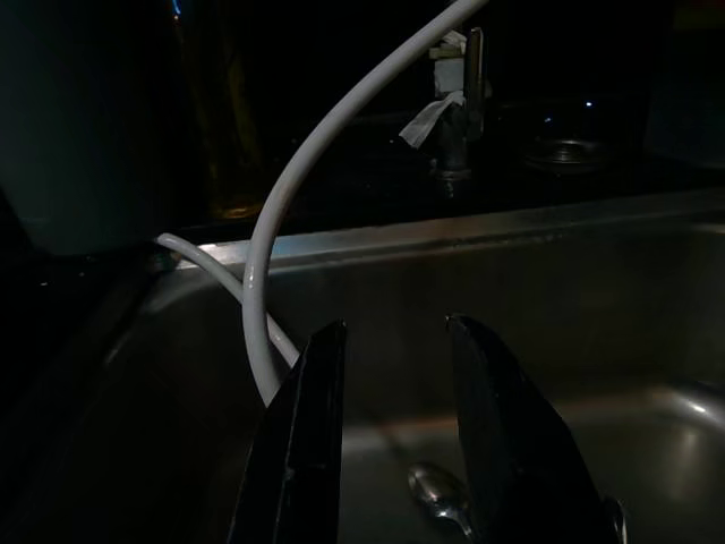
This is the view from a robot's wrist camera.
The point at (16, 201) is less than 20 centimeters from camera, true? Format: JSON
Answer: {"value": false}
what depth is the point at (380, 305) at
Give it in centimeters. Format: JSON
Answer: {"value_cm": 37.0}
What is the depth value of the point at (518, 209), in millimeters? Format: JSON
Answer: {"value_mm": 367}
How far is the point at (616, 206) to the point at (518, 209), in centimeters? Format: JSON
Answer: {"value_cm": 8.0}
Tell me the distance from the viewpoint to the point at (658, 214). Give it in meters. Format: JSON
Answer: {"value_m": 0.362}
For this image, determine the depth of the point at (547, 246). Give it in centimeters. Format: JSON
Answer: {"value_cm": 36.0}
